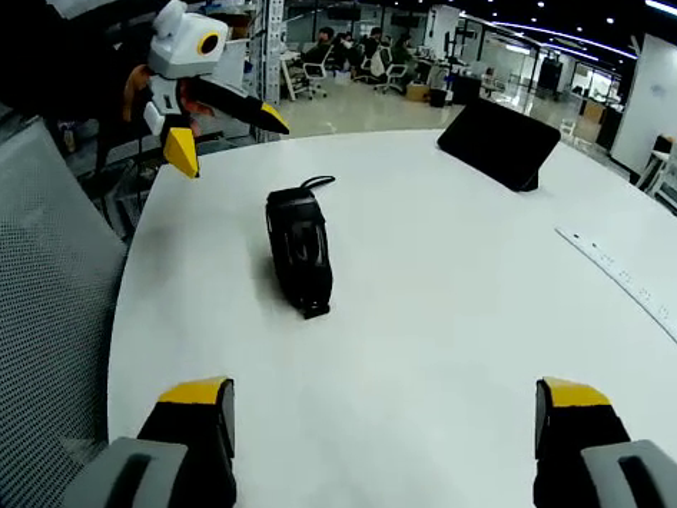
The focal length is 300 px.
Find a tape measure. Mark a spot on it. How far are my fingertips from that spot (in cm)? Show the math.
Where the fingertips would meet: at (384, 380), depth ≈ 12.5 cm
Tape measure: at (299, 249), depth ≈ 23.6 cm
Ahead = object depth - fingertip depth = 23.6 - 12.5 = 11.1 cm
Right of the fingertips ≈ -6.4 cm
Down from the fingertips ≈ -5.6 cm
Total distance = sqrt(ahead^2 + right^2 + down^2) = sqrt(11.1^2 + (-6.4)^2 + (-5.6)^2) = 14.0 cm
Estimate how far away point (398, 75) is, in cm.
452.9
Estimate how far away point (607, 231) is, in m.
0.425
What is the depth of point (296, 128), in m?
2.915
